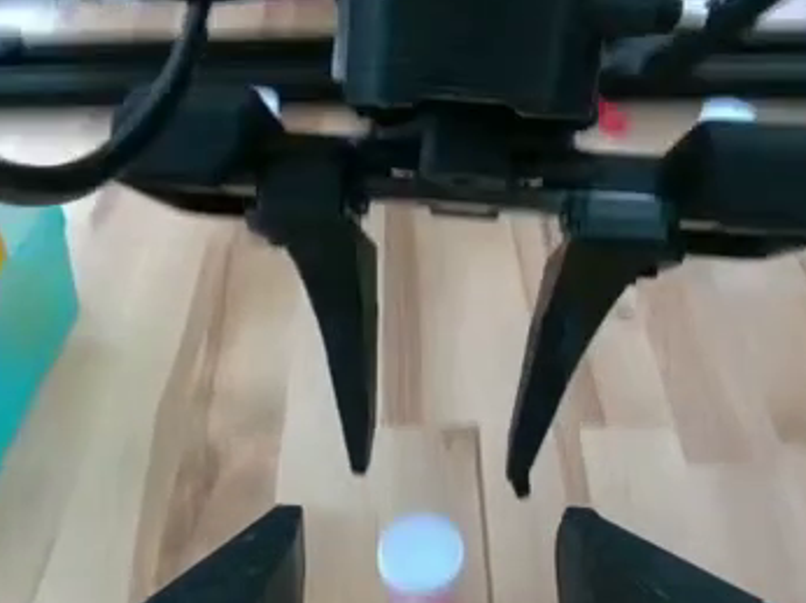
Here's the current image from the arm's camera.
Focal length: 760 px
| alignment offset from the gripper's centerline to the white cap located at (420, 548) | 0.3 inches to the right, 2.5 inches down |
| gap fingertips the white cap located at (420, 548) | 4.9 inches |
